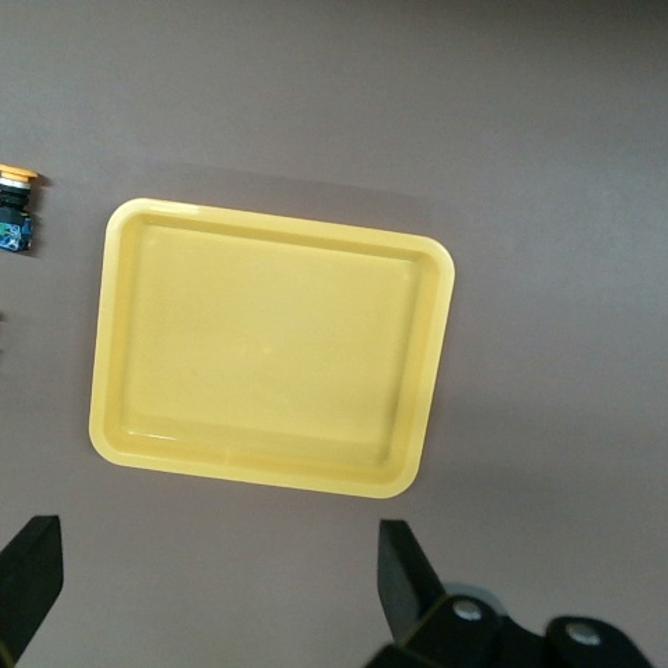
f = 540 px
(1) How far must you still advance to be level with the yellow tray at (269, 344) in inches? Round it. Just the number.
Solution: 15
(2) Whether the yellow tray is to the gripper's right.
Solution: Yes.
